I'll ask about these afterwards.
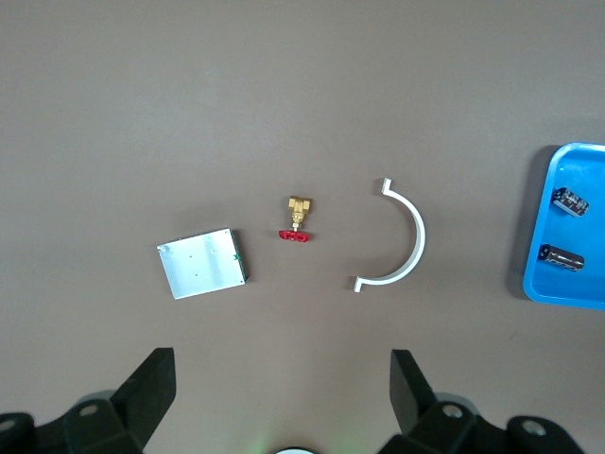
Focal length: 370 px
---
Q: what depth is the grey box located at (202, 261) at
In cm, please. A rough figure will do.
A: 62 cm
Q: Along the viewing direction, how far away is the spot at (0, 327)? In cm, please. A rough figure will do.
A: 70 cm
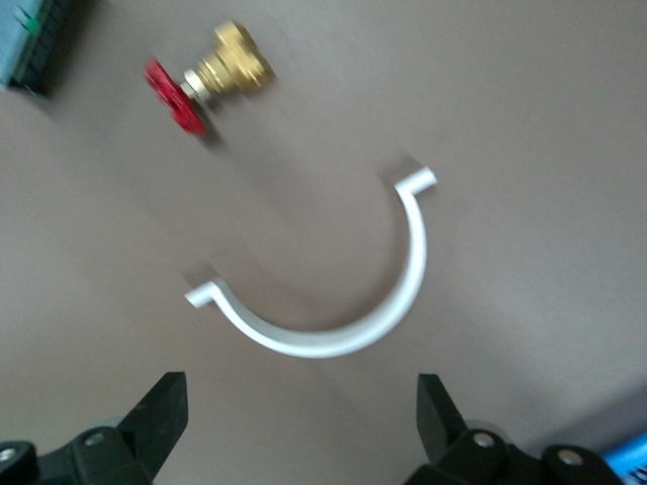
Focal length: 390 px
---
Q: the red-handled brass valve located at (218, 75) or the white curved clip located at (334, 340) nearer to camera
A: the red-handled brass valve
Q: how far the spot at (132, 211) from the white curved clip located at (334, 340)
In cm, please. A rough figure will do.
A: 19 cm
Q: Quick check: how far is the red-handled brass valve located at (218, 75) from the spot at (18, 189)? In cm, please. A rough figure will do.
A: 20 cm
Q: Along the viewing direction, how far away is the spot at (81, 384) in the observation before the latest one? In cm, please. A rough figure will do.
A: 71 cm
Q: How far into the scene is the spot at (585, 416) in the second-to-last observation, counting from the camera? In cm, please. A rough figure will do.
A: 68 cm
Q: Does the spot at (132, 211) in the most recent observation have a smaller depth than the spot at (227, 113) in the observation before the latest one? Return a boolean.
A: true
